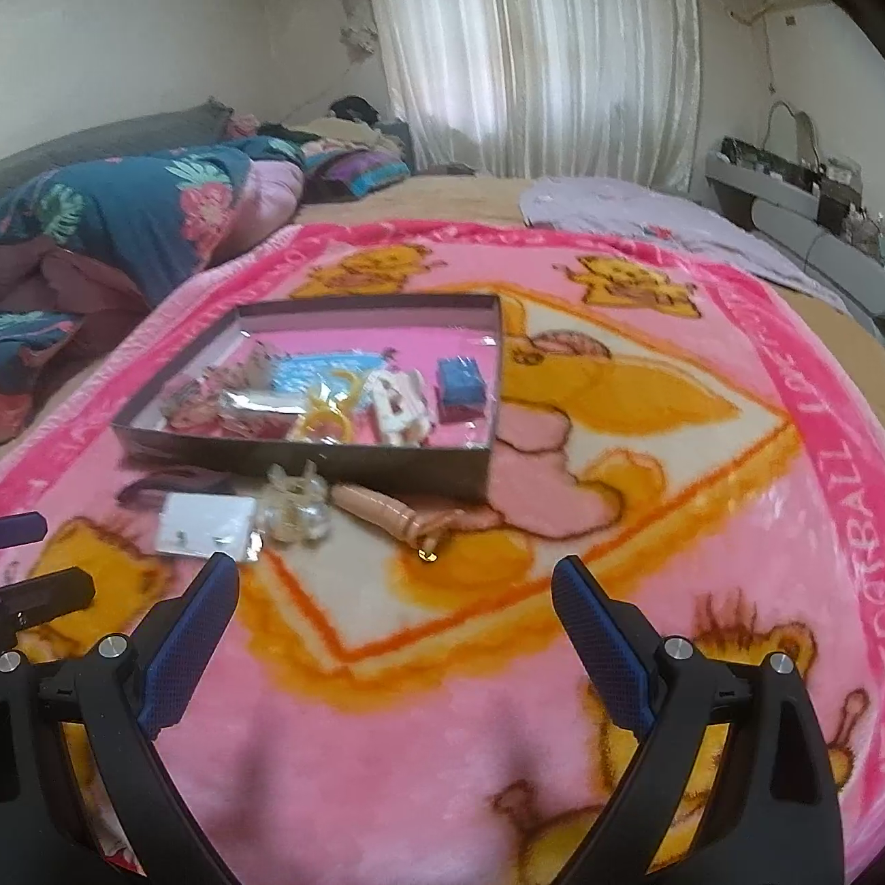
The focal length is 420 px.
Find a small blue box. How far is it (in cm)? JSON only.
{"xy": [461, 389], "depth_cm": 28.1}
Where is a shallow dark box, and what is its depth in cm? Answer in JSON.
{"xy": [457, 474], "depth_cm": 23.2}
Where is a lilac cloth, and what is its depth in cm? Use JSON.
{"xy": [597, 216], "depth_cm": 72.3}
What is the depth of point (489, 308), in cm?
38.5
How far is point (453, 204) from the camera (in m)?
0.95
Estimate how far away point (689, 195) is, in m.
1.85
